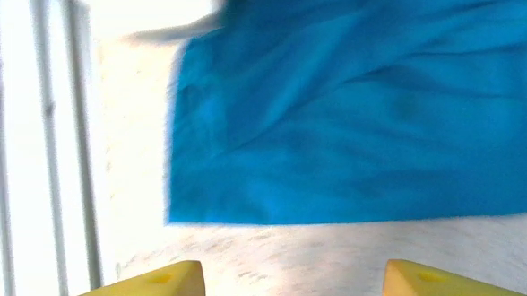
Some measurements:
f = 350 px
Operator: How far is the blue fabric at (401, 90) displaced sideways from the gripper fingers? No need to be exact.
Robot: That's 9 cm to the right.
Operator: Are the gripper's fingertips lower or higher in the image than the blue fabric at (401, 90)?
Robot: In the image, the gripper's fingertips appear lower than the blue fabric at (401, 90).
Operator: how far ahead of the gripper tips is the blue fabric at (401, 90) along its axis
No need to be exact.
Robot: Around 21 cm to go.
